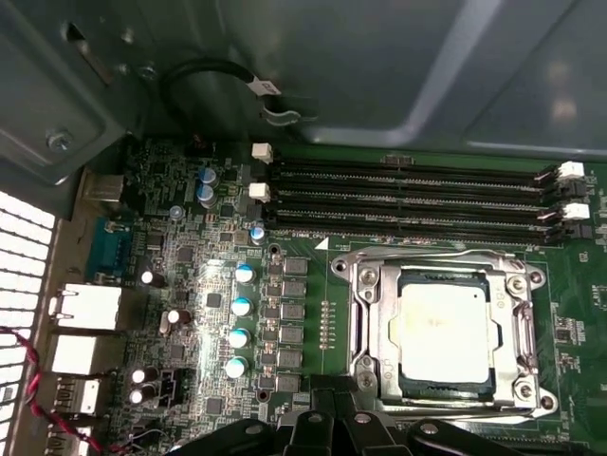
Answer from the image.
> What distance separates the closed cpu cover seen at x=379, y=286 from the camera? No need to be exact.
approximately 0.17 metres
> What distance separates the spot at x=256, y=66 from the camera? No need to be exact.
approximately 0.15 metres
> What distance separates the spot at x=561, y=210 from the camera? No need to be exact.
approximately 0.17 metres
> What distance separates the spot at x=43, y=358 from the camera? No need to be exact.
approximately 0.14 metres
